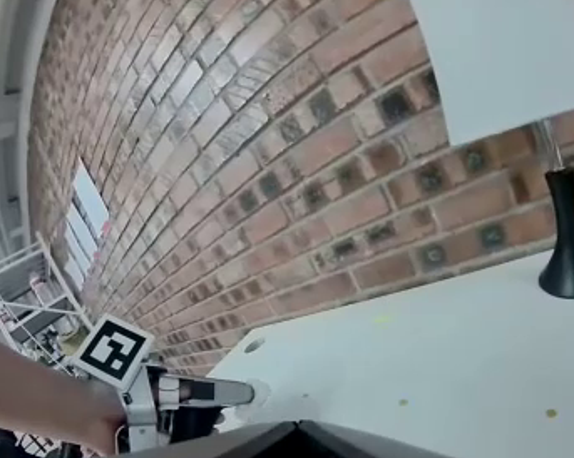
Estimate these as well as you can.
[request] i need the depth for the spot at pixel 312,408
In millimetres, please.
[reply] 251 mm
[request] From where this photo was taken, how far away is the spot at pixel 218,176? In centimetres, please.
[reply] 57.9 cm
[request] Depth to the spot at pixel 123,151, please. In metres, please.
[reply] 0.742 m
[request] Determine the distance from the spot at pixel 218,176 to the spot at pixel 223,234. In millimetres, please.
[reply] 141 mm
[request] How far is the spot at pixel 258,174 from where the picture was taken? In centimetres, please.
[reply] 52.4 cm
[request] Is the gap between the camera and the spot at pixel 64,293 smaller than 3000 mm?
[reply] yes
